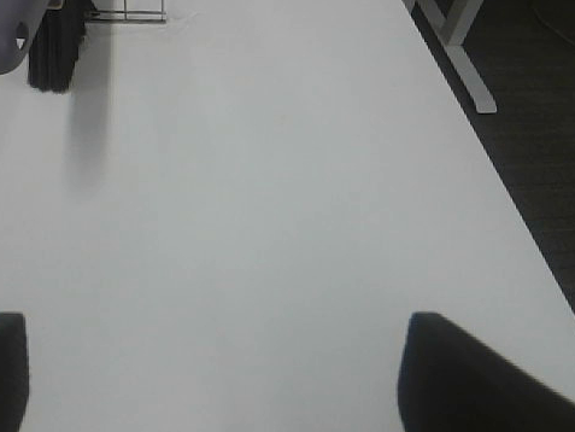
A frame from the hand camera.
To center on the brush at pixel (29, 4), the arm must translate left.
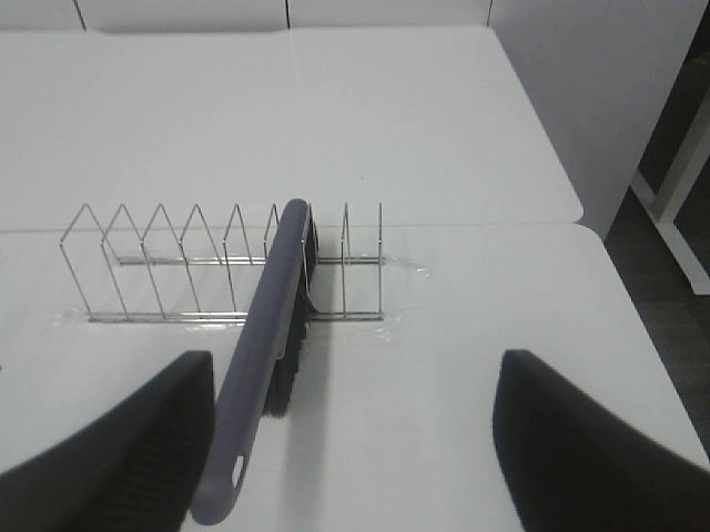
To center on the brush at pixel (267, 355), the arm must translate left.
